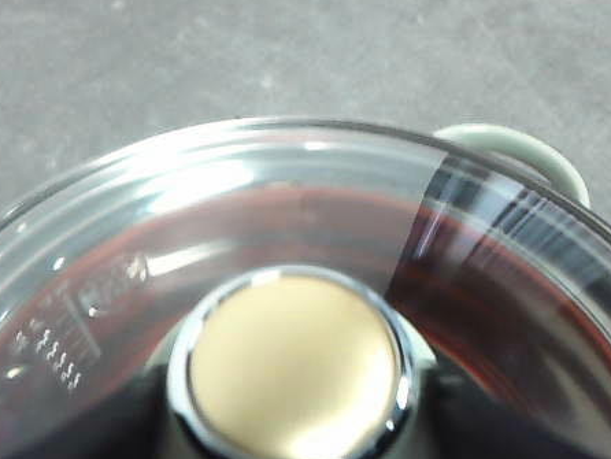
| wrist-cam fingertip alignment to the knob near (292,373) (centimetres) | 0.1 left and 1.0 up |
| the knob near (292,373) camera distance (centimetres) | 11.7 |
